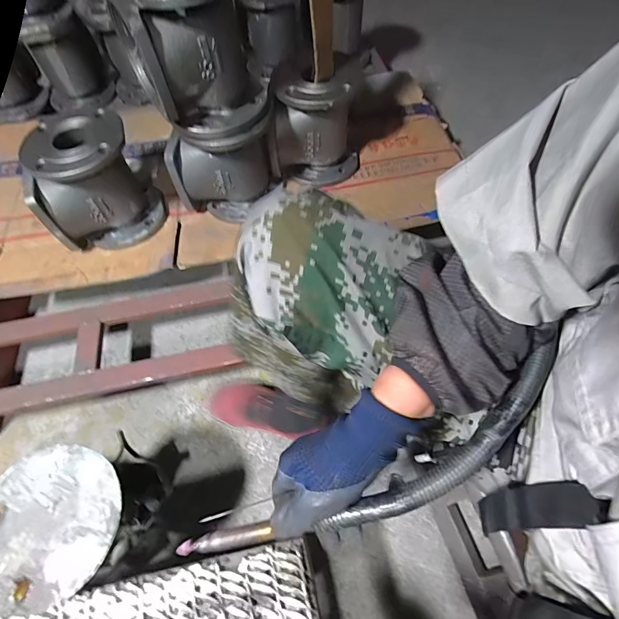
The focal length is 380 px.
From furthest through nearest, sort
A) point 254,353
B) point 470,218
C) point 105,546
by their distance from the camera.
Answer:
1. point 254,353
2. point 105,546
3. point 470,218

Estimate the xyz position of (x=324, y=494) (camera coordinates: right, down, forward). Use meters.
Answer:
(0.012, 0.140, 0.283)

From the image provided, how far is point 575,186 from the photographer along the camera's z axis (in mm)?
221

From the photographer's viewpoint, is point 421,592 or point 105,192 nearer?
point 421,592

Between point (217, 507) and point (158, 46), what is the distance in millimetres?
710

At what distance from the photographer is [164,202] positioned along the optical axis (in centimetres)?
82.6

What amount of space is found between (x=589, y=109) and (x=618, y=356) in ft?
0.470

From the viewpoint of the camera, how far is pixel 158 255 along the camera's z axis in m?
0.738

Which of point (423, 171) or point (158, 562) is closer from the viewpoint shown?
point (158, 562)

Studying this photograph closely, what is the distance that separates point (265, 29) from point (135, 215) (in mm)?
591

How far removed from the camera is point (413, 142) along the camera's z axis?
89.5 cm

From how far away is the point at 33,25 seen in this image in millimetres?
802

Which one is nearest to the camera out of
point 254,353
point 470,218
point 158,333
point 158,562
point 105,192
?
point 470,218

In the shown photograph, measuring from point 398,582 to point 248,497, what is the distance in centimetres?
27.3

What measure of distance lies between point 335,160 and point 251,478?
661mm

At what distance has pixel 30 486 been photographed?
0.448m

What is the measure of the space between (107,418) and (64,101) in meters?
0.832

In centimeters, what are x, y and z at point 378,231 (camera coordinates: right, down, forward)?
(6.5, -7.3, 35.4)

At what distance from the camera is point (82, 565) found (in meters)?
0.407

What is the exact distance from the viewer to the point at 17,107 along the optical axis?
0.959 m

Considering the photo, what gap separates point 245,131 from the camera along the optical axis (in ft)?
2.065

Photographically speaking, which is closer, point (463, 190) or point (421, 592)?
point (463, 190)

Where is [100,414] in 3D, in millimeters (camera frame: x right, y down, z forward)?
(-406, 204, 732)
